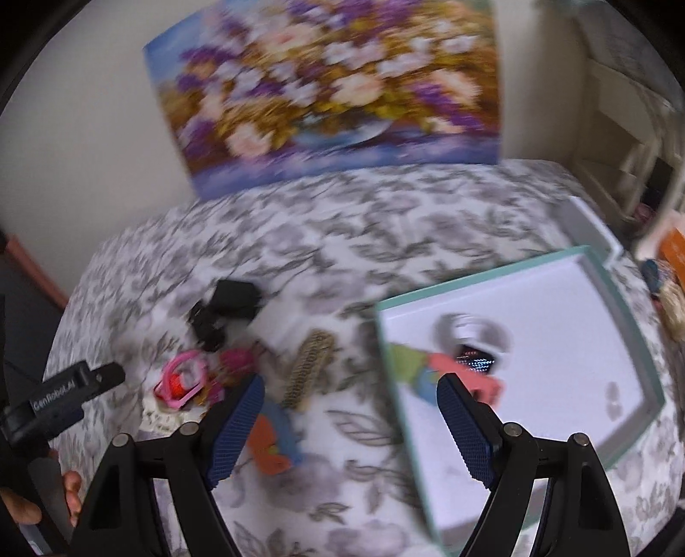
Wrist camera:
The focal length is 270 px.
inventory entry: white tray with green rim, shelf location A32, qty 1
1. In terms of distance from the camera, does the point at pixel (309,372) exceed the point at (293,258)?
No
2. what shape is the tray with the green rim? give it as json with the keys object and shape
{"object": "tray", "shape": "rectangular"}
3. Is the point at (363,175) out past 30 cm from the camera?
Yes
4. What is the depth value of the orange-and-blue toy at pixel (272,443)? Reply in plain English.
Somewhere near 18.2 cm.
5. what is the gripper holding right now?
nothing that i can see
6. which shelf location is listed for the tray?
the tray is listed at shelf location A32.
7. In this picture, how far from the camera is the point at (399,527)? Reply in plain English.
It's about 13.6 cm away.
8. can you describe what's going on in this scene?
a gripper with two dark fingers is over a table covered in a grey and white floral cloth, with a pile of small colourful items on the left and a white tray with a green rim on the right. a few things are sitting in the tray, and a bright painting of flowers is at the back.
